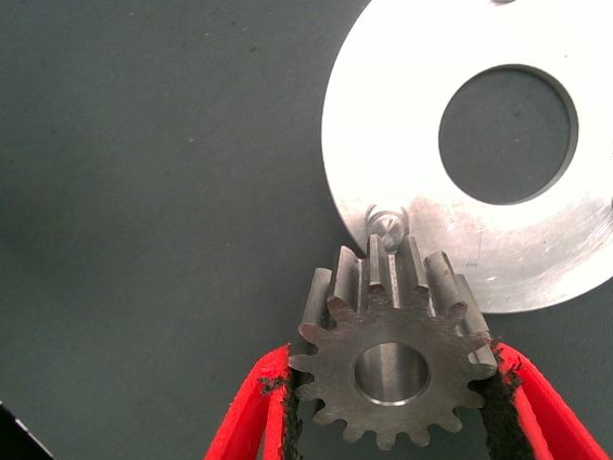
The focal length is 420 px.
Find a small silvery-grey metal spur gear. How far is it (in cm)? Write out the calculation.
Position in the image: (394, 330)
Endpoints: (304, 316), (493, 373)
Size in pixels = √((493 - 304)² + (373 - 316)²) = 197 px
True size ≈ 3.9 cm
Depth = focal length · true size / size in pixels = 420 · 3.9 / 197 = 8.3 cm
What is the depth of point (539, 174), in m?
0.16
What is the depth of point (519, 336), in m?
0.17
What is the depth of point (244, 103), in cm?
16.1
